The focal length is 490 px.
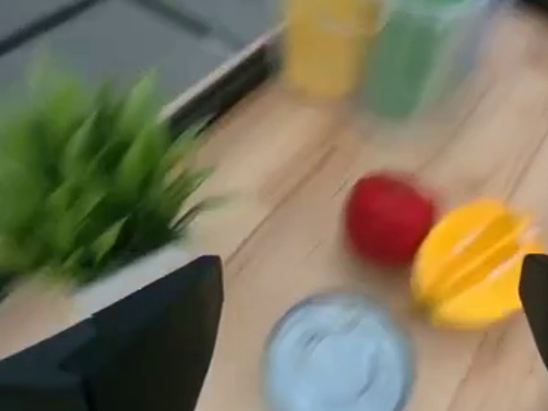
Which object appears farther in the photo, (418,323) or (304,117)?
(304,117)

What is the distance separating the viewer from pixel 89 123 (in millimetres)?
220

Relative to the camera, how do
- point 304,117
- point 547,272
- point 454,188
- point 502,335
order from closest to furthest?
point 547,272 < point 502,335 < point 454,188 < point 304,117

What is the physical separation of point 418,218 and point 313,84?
0.18 meters

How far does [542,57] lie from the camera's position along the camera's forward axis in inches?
19.34

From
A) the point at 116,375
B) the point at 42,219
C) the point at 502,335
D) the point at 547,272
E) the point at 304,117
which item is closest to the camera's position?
the point at 116,375

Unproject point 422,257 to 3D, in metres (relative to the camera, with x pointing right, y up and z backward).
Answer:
(0.094, -0.033, -0.298)

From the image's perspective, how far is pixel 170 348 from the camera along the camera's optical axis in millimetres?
82

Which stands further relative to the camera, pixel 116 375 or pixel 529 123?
pixel 529 123

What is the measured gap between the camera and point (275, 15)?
0.40m

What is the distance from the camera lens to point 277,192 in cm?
38.5

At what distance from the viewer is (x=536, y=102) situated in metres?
0.45

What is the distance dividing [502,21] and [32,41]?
1.74 m

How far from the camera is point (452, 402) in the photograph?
0.29 metres

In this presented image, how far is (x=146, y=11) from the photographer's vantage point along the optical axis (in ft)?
6.33

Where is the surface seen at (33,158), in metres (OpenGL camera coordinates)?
(-0.100, 0.020, -0.219)

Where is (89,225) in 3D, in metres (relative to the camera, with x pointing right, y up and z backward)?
(-0.081, -0.009, -0.229)

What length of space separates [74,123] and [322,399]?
0.609 ft

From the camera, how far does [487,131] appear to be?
16.77 inches

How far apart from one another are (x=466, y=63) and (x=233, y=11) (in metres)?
1.69

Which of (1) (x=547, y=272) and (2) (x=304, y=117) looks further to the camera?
(2) (x=304, y=117)

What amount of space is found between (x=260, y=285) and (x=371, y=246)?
0.08 meters

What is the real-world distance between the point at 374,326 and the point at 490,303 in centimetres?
7.1
